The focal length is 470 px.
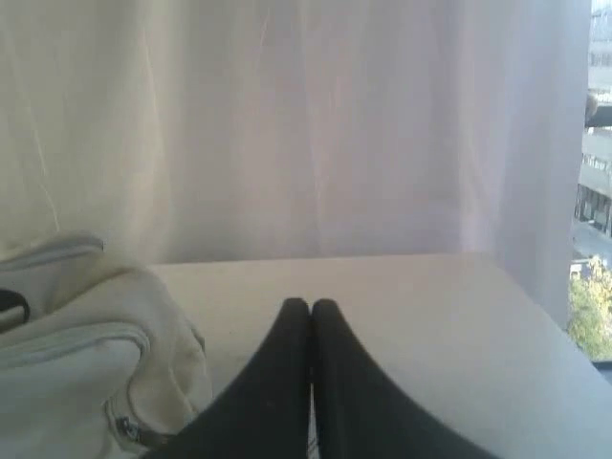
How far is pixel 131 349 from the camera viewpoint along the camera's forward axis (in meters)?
0.265

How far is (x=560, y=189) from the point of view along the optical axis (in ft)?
2.565

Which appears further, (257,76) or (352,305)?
(257,76)

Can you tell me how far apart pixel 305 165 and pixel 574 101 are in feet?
1.404

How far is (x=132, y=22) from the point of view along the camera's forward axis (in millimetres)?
729

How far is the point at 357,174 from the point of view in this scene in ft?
2.581

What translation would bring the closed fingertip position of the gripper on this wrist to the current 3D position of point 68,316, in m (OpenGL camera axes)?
(-0.125, -0.023, -0.129)

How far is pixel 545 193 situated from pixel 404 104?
0.281 m

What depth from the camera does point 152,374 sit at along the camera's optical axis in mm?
321

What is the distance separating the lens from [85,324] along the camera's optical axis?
25.0 centimetres

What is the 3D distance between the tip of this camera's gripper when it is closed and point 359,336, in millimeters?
446

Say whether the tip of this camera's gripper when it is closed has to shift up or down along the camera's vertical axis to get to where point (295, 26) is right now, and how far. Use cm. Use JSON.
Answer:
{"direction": "up", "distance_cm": 31.2}

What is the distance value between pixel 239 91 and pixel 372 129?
22.2 centimetres

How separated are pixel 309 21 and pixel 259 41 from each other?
82 millimetres

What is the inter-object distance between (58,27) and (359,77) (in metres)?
0.469

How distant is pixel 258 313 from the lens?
0.606 meters

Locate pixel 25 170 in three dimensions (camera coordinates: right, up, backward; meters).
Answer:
(-0.475, 0.065, -0.808)

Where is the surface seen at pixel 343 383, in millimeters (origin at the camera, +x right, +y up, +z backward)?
(6, -29, -79)

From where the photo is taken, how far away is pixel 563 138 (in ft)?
2.472

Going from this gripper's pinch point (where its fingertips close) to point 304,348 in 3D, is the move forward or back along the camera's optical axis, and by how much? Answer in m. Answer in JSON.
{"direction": "back", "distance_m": 0.028}

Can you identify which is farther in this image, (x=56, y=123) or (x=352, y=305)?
(x=56, y=123)

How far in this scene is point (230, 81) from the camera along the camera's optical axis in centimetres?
75.0

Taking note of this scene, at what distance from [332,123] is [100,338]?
57.5 cm

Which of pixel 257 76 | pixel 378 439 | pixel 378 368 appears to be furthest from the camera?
pixel 257 76

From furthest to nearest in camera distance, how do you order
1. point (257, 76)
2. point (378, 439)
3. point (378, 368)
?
1. point (257, 76)
2. point (378, 368)
3. point (378, 439)

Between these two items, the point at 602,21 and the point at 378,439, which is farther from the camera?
the point at 602,21

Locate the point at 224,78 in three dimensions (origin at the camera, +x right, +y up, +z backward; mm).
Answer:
(-128, 206, -749)
